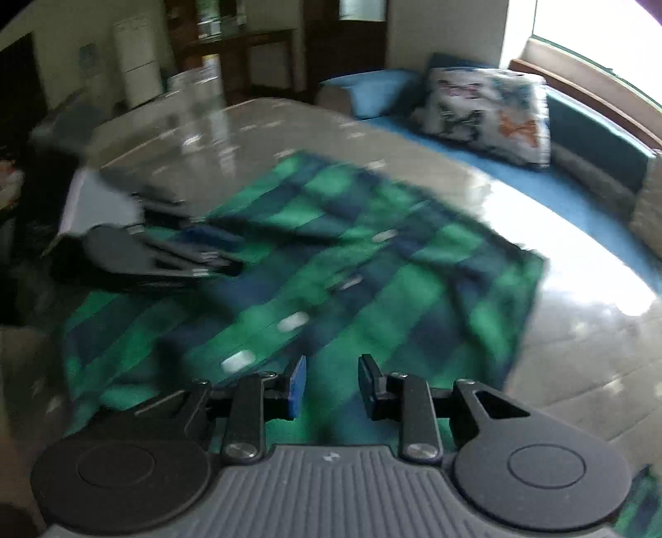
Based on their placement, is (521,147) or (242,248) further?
(521,147)

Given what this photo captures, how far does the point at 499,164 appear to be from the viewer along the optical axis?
1.133 metres

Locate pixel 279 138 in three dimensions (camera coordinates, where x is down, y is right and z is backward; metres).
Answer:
(-0.255, -0.091, -0.478)

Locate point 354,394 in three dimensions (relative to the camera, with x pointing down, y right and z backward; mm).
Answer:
(77, 16, -212)

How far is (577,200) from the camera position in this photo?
3.345 feet

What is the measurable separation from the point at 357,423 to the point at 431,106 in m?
1.489

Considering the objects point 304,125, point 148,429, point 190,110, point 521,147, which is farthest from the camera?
point 521,147

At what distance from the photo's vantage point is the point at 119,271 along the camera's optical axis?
15.2cm

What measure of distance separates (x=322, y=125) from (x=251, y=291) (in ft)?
1.285

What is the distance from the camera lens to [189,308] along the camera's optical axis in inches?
9.94

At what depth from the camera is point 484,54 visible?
4.069ft

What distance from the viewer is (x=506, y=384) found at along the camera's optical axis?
0.211 meters

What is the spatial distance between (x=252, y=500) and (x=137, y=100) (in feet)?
15.535

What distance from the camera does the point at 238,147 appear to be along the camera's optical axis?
46.0 cm

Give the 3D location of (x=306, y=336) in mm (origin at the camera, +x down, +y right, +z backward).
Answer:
(39, -21, -241)

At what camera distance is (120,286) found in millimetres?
155

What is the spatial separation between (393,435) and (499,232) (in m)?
0.270

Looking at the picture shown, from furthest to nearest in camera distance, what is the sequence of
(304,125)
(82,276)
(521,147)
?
(521,147)
(304,125)
(82,276)

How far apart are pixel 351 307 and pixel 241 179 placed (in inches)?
9.98

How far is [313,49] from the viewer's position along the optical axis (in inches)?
79.57

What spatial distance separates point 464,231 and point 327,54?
2.608 meters

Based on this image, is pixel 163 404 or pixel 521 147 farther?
pixel 521 147

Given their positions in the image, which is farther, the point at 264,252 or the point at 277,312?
the point at 264,252
